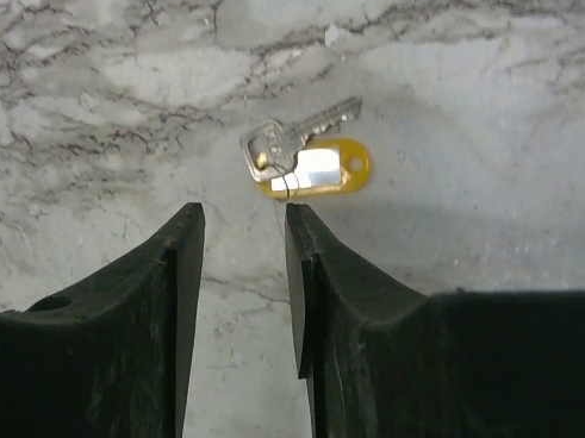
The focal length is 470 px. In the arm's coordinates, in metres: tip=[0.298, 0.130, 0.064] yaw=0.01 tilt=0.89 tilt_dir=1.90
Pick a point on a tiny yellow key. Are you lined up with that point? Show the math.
Tiny yellow key: pixel (333, 164)
Going straight down, the gripper lands at: (290, 191)
Error right in the image ≈ 0.018 m
Error up in the image ≈ 0.012 m
Image right, in the arm's axes = (cos(yaw), sin(yaw)) = (cos(0.01), sin(0.01)) = (1.000, 0.010)
Image up, in the arm's axes = (-sin(yaw), cos(yaw)) = (-0.010, 1.000)
Move = error right × image right + error up × image up = 0.018 × (1.000, 0.010) + 0.012 × (-0.010, 1.000) = (0.018, 0.012) m
New position = tip + move = (0.298, 0.130) + (0.018, 0.012) = (0.316, 0.142) m
Length of the move = √(0.018² + 0.012²) = 0.022 m
Lined up (within 0.02 m)? 0.022 ≥ 0.02, so no
